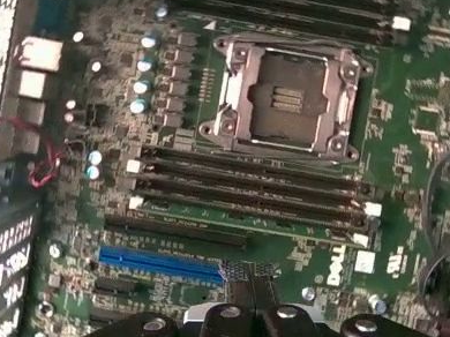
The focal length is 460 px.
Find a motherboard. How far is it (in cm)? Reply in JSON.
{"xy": [257, 110], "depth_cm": 29.0}
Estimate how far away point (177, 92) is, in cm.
28.7
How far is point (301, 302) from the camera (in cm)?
29.3
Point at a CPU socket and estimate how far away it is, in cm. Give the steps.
Location: (289, 89)
Edges: (222, 88), (353, 107)
Size in pixels = sqrt((353 - 222)**2 + (107 - 88)**2) = 132 px
Actual size ~ 8.4 cm
Depth = focal length * actual size / size in pixels = 460 * 8.4 / 132 = 29.3 cm
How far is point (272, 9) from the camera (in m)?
0.292
